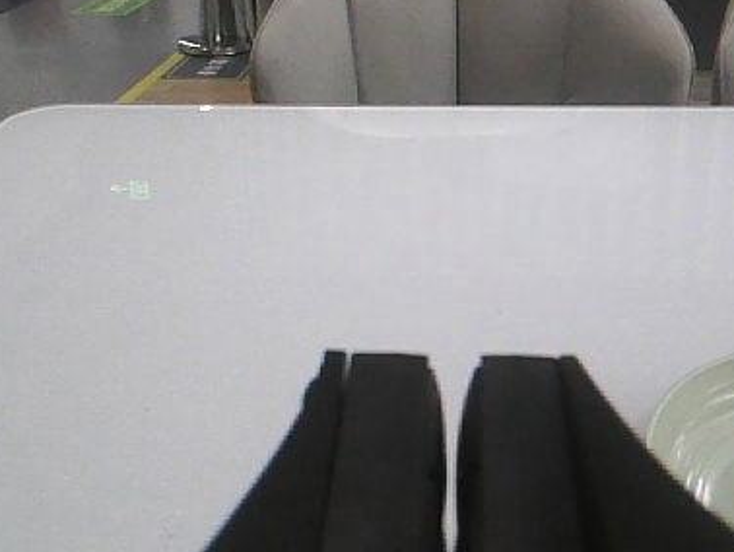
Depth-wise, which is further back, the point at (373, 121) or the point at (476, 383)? The point at (373, 121)
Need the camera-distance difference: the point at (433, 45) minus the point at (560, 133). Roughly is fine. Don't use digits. Thirty-three centimetres
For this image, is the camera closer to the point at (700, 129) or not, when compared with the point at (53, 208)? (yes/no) No
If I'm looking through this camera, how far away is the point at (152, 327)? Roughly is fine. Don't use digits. Fifty-three centimetres
